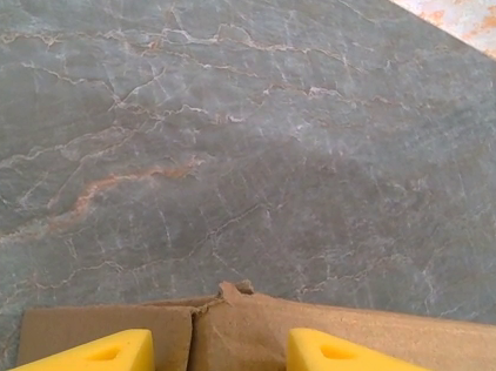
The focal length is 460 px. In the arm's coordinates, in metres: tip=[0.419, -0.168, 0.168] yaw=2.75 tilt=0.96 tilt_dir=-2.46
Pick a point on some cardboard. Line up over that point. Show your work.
Cardboard: at (229, 336)
Where the gripper would land: (217, 352)
Gap right in the picture ≈ 0.000 m
Gap up in the picture ≈ 0.002 m
Picture right, in the arm's axes = (cos(yaw), sin(yaw)) = (cos(2.75), sin(2.75)) = (-0.924, 0.382)
Picture up, in the arm's axes = (-sin(yaw), cos(yaw)) = (-0.382, -0.924)
Move = gap right × picture right + gap up × picture up = 0.000 × (-0.924, 0.382) + 0.002 × (-0.382, -0.924) = (-0.001, -0.002) m
Target = tip + move = (0.419, -0.168) + (-0.001, -0.002) = (0.418, -0.170) m
Length of the move = √((-0.001)² + (-0.002)²) = 0.002 m
Lined up to begin with (within 0.02 m)? 0.002 < 0.02, so yes
